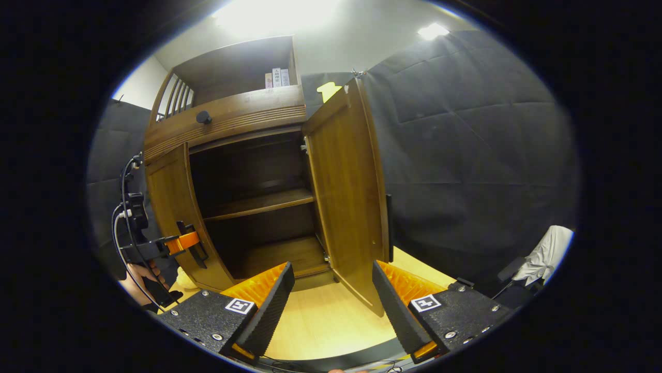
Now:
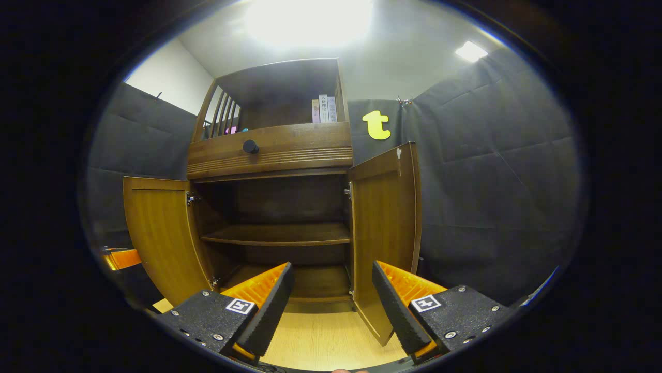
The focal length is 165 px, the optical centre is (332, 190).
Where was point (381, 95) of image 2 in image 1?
[336, 69]
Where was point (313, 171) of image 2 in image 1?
[266, 132]
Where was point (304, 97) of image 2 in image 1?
[259, 75]
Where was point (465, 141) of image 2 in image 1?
[421, 103]
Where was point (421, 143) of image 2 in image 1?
[375, 107]
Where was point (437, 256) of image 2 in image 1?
[406, 215]
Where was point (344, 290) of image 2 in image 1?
[320, 259]
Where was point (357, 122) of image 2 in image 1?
[312, 93]
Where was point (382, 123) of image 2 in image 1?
hidden
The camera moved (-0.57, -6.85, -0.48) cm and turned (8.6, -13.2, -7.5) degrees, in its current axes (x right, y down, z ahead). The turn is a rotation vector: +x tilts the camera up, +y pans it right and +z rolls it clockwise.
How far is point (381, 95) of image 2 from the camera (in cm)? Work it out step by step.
Match in image 1: (336, 69)
Lens distortion: too large to triangulate
Depth by eye ≈ 119.7 cm
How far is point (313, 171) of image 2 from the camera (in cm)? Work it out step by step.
Match in image 1: (266, 132)
Lens distortion: too large to triangulate
Depth by eye ≈ 43.8 cm
